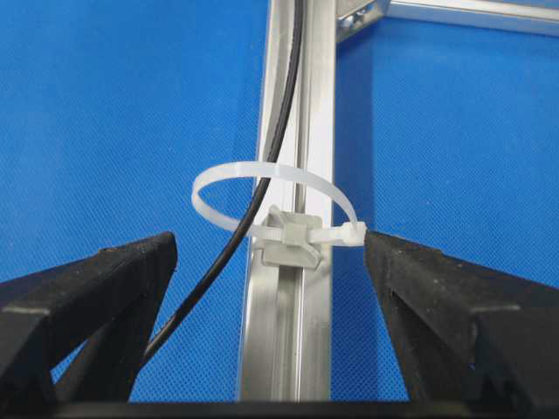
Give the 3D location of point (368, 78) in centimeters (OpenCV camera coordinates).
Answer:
(4.4, -6.7, 27.3)

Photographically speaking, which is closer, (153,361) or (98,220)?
(153,361)

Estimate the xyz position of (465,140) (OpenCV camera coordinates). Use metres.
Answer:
(0.087, -0.035, 0.262)

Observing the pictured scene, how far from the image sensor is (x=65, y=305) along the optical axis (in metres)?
0.098

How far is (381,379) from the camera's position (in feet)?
0.693

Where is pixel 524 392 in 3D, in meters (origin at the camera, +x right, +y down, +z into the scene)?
(0.034, 0.024, 0.077)

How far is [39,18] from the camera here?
273mm

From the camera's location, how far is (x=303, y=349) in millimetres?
185

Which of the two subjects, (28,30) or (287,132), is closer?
(287,132)

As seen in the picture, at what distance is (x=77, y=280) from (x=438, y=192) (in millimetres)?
178

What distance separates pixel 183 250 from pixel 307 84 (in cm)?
8.5

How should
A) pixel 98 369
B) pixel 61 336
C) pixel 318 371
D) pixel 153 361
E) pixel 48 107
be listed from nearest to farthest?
pixel 61 336, pixel 98 369, pixel 318 371, pixel 153 361, pixel 48 107

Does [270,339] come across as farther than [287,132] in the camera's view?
No

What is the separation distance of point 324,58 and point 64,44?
0.125 metres

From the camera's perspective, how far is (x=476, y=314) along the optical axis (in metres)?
0.093

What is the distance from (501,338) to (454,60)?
0.226m

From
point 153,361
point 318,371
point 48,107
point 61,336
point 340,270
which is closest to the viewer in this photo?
point 61,336

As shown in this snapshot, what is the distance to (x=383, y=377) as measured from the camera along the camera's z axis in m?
0.212

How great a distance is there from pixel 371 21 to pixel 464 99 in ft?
0.190

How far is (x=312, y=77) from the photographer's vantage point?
0.772ft

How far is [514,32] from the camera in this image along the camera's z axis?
0.293 metres

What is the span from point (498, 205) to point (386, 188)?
0.050 metres

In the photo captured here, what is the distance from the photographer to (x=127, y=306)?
0.126 meters
